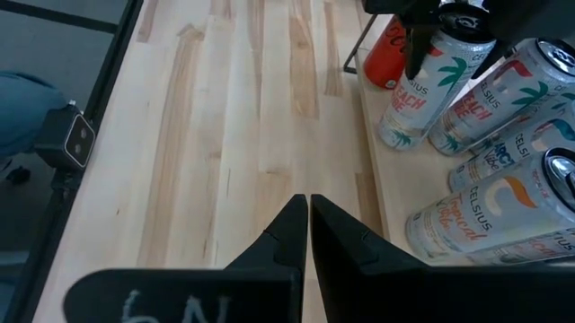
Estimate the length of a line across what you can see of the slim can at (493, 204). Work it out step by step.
Physical size ≈ 5.3 cm
Opposite edges: (486, 178), (504, 245)
Size in the image = √((504 − 486)² + (245 − 178)²) = 69 px
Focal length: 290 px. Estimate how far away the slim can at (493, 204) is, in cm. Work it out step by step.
Distance = focal length × physical size ÷ size in the image = 290 × 5.3 ÷ 69 = 22.3 cm
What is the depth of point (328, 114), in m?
0.432
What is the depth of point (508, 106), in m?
0.299
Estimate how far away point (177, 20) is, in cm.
44.4
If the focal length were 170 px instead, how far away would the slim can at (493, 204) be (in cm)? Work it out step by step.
Distance = focal length × physical size ÷ size in the image = 170 × 5.3 ÷ 69 = 13.1 cm
